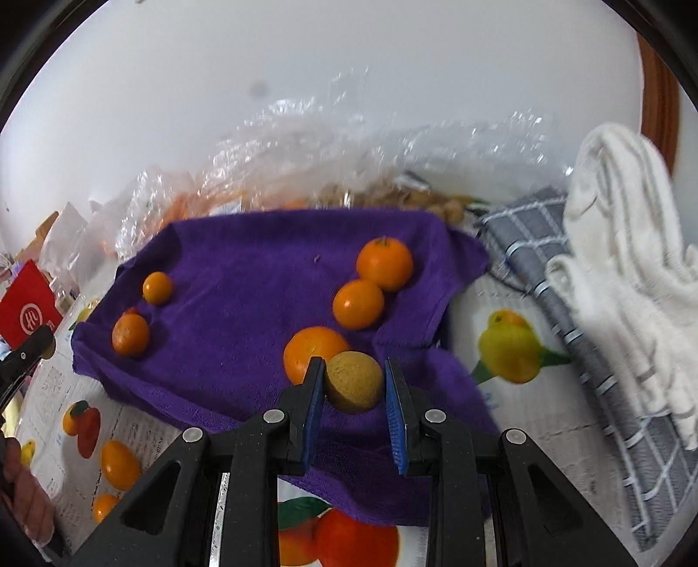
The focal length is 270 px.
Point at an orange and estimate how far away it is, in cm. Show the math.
Position in the image: (313, 341)
Edge pixels: (284, 368), (335, 331)
Span in the image = sqrt((335 - 284)**2 + (368 - 331)**2) = 63 px
Physical span ~ 3.6 cm
Depth = focal length * physical span / span in the image = 270 * 3.6 / 63 = 15.4 cm
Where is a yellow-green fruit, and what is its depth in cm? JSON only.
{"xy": [354, 384], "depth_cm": 10.0}
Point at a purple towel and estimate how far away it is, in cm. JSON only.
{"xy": [253, 278], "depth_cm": 23.4}
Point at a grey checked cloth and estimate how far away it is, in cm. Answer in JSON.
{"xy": [522, 235], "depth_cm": 19.0}
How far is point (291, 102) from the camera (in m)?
0.248
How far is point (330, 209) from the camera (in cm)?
24.3
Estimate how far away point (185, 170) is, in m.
0.349
